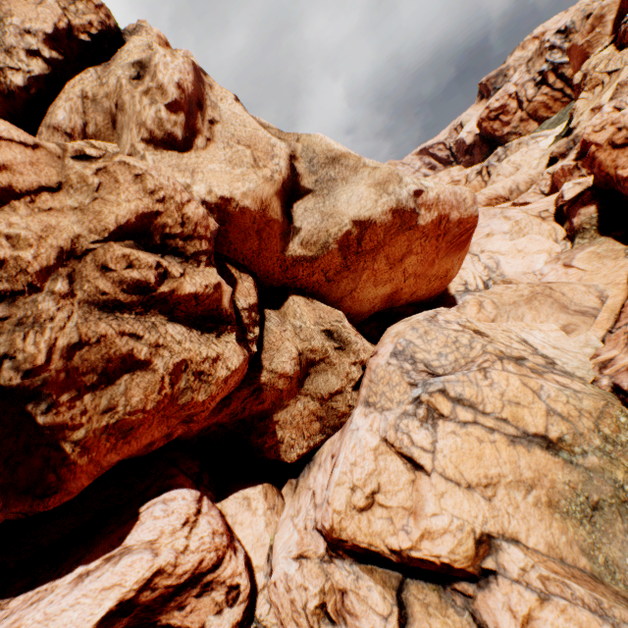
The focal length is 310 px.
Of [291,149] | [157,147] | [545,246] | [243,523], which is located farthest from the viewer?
[545,246]

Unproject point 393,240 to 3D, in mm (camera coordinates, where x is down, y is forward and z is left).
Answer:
(-2272, 9758, -2485)

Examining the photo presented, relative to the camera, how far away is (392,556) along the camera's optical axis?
7004mm

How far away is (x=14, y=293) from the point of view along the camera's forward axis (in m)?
5.85

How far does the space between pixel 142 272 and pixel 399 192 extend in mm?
7010

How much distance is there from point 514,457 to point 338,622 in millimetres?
5482

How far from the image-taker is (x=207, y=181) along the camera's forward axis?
792cm

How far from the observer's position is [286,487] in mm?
12000

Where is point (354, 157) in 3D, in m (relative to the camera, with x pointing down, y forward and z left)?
(-4.65, 9.32, -1.21)

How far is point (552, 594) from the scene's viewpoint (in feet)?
18.9

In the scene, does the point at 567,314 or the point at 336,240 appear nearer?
the point at 336,240

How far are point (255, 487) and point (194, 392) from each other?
536cm

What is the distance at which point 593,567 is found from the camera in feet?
21.4

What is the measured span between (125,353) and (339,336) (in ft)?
19.9

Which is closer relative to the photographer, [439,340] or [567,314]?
[439,340]

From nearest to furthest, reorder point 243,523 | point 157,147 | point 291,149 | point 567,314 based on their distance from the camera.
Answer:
point 157,147
point 291,149
point 243,523
point 567,314

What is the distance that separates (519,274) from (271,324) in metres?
12.3

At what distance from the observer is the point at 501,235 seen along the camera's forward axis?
16328mm

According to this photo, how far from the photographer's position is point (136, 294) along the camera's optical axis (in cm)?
665

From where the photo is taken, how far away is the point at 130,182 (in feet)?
21.8

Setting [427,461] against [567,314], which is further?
[567,314]

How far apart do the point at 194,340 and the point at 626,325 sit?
1338 centimetres

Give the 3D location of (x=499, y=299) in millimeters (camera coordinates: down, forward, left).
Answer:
(-546, 12047, -7134)
